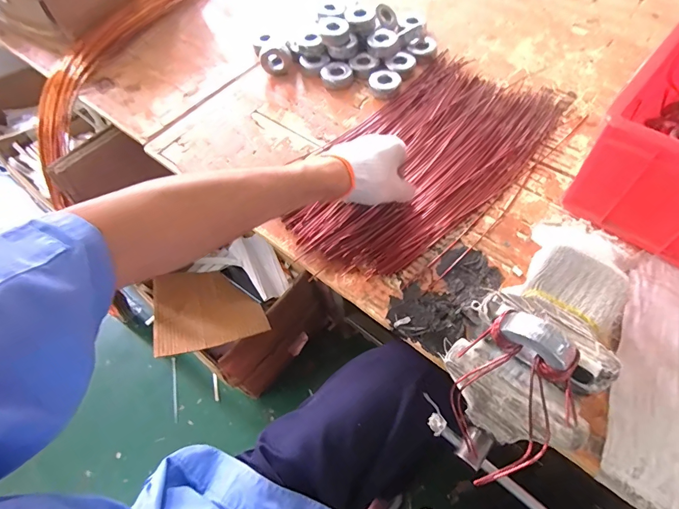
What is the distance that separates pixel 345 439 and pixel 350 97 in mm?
520

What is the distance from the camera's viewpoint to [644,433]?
38.5cm

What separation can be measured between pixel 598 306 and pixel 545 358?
3.82 inches

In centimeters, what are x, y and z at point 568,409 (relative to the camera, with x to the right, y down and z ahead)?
(16.4, 11.1, 28.6)

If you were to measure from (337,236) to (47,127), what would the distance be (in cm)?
64.0

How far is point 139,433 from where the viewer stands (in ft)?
3.704

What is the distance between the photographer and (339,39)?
678mm

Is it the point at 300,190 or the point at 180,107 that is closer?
the point at 300,190

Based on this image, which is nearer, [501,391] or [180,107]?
[501,391]

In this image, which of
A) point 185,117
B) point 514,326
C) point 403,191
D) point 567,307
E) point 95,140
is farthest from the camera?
point 95,140

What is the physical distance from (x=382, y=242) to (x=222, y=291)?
634mm

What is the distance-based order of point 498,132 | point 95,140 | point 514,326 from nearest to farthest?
point 514,326, point 498,132, point 95,140

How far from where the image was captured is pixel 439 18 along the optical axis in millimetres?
770

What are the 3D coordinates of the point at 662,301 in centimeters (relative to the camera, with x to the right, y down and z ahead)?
(36.6, 5.3, 45.1)

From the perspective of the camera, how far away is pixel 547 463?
93.9 cm

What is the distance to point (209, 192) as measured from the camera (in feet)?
1.138

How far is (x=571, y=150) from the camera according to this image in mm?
586

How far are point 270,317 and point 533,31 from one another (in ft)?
2.602

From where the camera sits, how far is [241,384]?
1017mm

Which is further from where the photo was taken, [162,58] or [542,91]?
[162,58]

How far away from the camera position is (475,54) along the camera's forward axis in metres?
0.712

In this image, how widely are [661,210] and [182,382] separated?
1195mm

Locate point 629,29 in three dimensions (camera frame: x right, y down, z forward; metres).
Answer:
(0.518, -0.401, 0.714)
